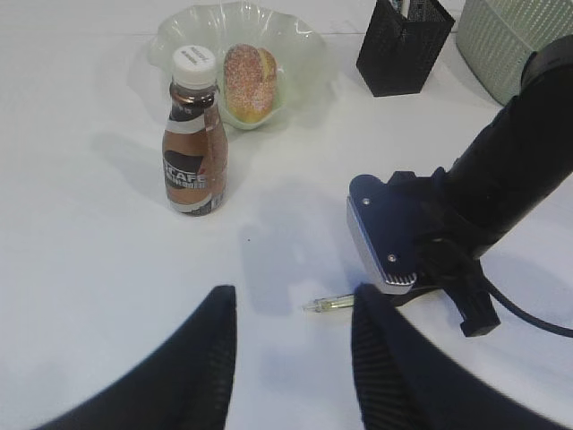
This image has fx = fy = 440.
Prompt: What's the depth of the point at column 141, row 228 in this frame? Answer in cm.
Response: about 41.8 cm

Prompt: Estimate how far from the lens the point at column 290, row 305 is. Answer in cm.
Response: about 39.2 cm

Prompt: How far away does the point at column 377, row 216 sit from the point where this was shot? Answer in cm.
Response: about 31.3 cm

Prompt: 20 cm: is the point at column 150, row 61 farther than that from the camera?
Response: yes

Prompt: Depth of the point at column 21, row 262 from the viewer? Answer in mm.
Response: about 381 mm

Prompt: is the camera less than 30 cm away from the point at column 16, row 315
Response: no

